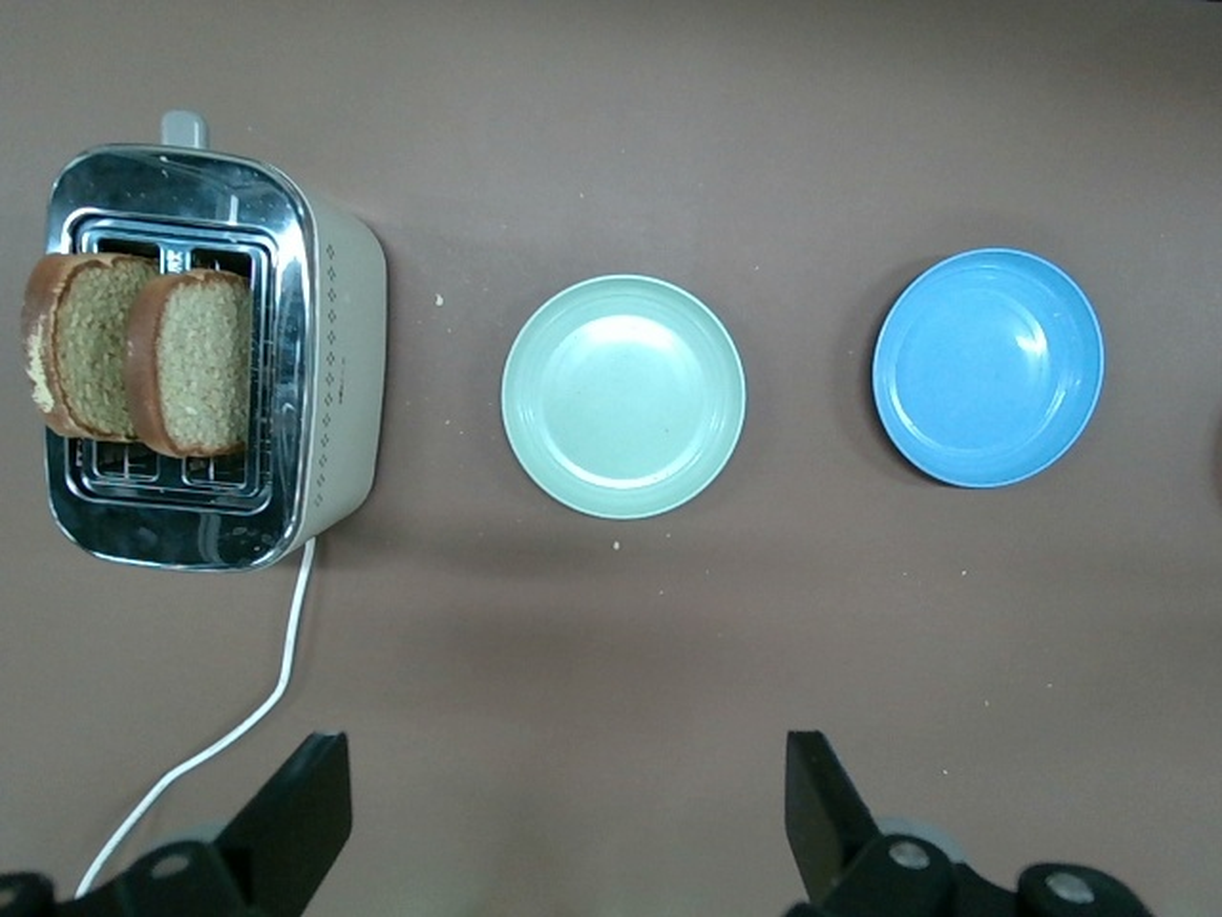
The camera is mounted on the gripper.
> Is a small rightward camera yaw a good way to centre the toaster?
no
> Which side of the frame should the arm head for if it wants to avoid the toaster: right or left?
right
